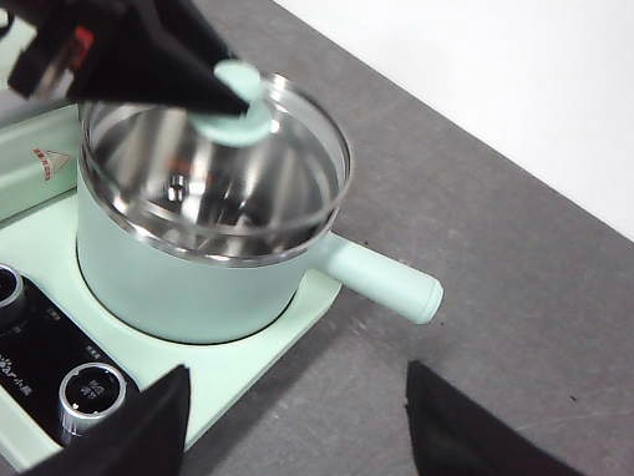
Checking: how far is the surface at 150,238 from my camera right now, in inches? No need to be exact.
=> 11 in
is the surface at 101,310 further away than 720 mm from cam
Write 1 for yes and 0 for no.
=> 0
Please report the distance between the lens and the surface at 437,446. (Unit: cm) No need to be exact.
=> 10 cm
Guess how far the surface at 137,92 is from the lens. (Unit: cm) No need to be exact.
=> 27 cm
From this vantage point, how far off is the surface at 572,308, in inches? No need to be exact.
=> 23 in
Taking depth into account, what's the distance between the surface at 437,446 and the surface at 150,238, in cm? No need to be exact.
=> 21 cm
